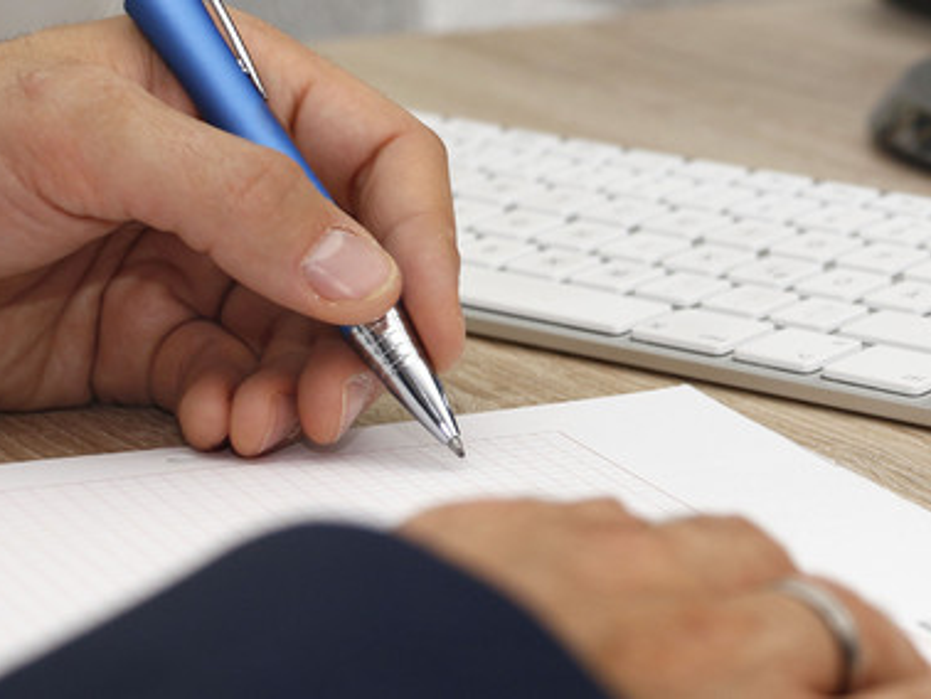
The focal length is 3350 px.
the spacebar depth = 636 mm
